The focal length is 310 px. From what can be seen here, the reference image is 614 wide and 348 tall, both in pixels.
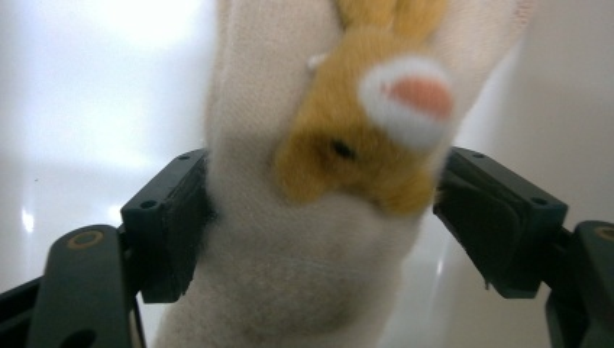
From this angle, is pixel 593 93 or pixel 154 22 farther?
pixel 593 93

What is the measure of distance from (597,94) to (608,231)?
0.11 metres

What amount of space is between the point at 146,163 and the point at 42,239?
48 mm

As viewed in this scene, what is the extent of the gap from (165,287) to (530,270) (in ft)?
0.28

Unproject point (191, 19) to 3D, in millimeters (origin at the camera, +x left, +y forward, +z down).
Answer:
(41, 112, -55)

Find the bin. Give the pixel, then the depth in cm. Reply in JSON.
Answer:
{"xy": [89, 94], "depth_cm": 11.1}

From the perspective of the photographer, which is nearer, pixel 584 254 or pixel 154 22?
pixel 584 254

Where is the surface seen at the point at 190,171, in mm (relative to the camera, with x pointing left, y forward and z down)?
(32, 86, 0)

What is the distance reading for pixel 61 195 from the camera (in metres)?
0.12

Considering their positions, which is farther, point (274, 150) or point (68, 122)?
point (68, 122)

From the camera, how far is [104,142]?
0.12 m

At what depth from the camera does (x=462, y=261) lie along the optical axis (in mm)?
148

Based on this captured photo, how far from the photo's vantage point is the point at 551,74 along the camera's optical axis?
138 mm

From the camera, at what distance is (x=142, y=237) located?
0.07 metres

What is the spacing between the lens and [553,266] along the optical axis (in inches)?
2.73

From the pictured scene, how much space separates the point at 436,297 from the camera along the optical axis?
0.492 ft

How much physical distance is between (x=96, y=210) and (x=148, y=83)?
5.3 centimetres

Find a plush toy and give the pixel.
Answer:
(319, 166)

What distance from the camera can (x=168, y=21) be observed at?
111mm
